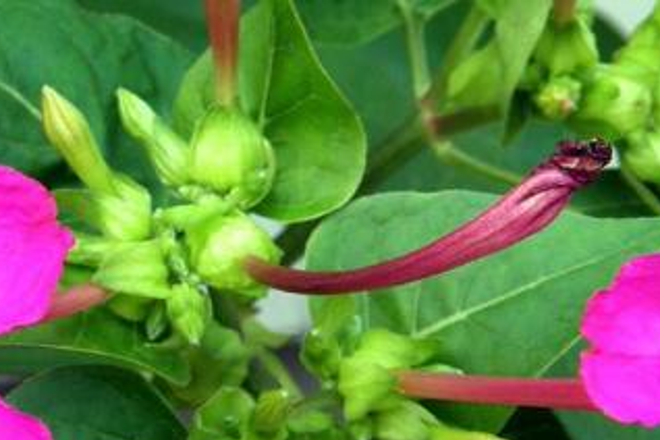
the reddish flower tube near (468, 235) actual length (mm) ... 25
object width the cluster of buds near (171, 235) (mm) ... 18
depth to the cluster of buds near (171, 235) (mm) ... 206
